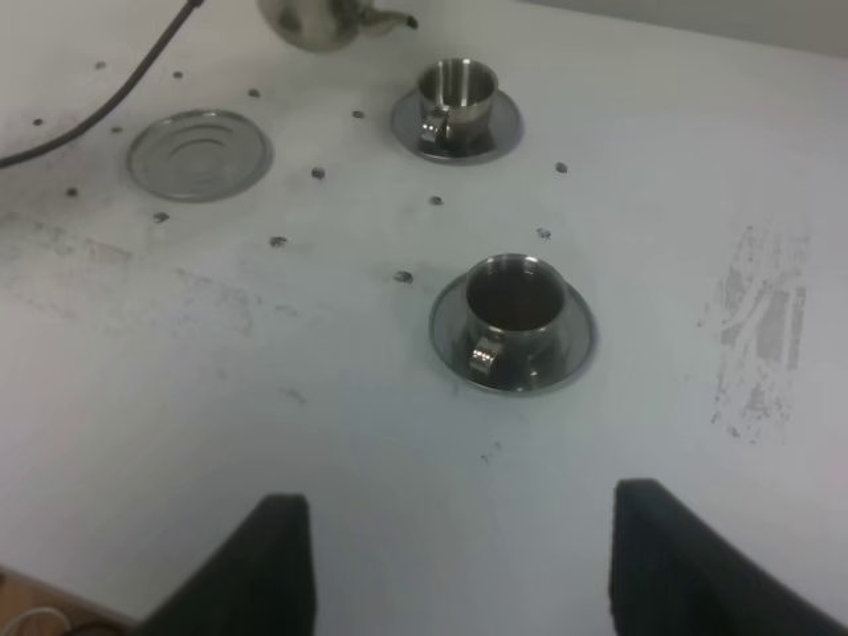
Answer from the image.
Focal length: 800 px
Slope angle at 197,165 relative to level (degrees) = 0
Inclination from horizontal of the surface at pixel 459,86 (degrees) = 51
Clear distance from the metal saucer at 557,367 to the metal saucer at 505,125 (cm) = 12
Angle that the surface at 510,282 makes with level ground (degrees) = 13
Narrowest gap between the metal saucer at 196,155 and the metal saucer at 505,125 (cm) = 9
